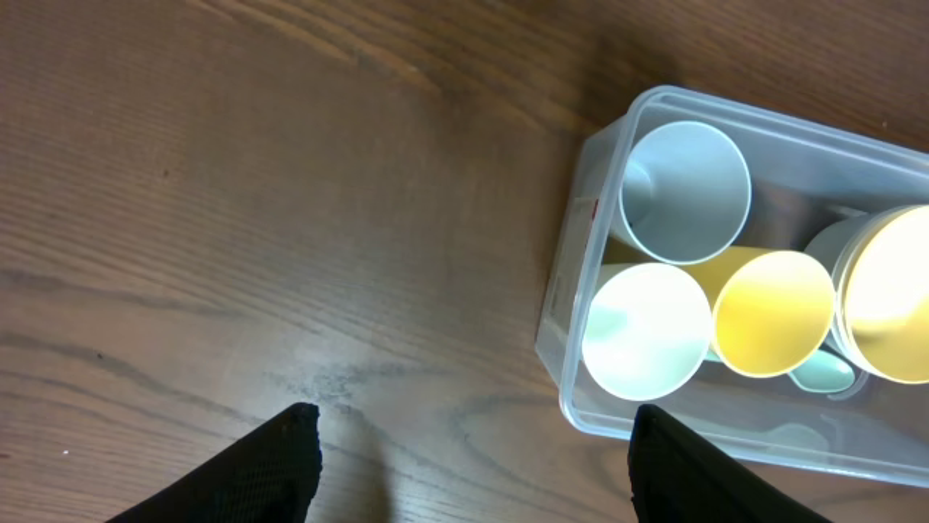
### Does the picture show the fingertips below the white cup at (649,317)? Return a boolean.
True.

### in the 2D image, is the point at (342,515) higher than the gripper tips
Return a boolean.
False.

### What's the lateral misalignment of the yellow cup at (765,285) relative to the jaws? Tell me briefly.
0.175m to the right, roughly.

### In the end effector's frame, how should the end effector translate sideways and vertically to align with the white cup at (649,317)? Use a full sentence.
It's 0.100m to the right and 0.071m down in the gripper's frame.

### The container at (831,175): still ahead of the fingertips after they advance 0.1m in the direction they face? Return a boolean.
True

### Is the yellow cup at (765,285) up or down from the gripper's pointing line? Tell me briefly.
Move the gripper down.

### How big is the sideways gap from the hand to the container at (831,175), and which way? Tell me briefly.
Probably 0.234m to the right.

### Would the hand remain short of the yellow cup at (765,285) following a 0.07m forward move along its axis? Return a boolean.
True

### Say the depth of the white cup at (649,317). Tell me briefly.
Approximately 0.263m.

